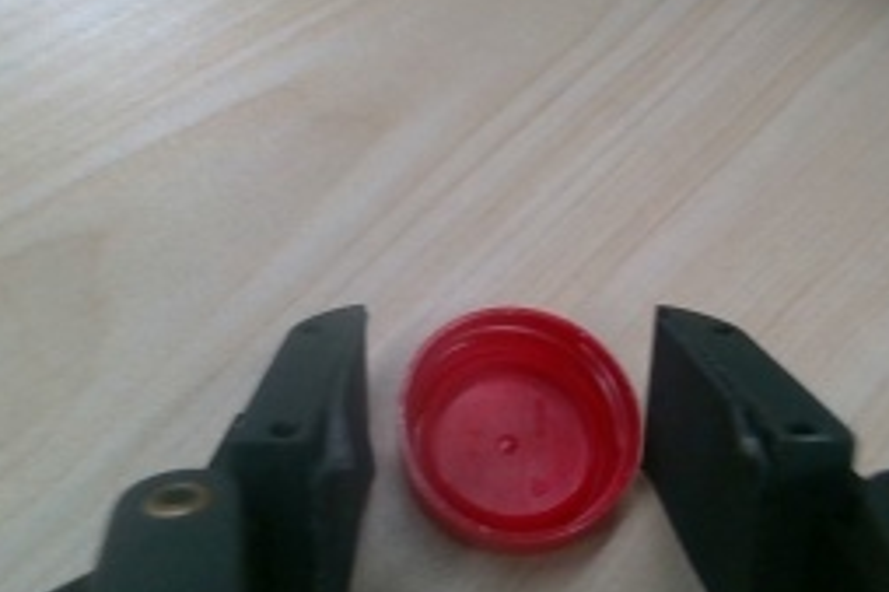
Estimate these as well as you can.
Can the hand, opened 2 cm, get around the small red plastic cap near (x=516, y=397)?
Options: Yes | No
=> No
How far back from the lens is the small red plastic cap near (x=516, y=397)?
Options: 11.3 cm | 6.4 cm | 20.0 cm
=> 11.3 cm
